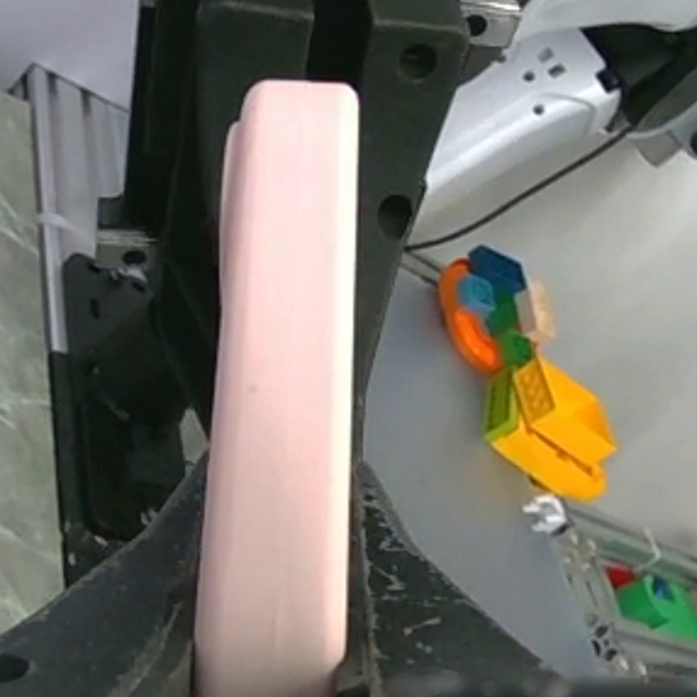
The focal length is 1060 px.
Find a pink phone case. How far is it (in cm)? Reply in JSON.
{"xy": [276, 532], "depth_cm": 8.5}
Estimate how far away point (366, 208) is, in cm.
22.0
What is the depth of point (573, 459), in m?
0.970
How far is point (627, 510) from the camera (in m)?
2.098
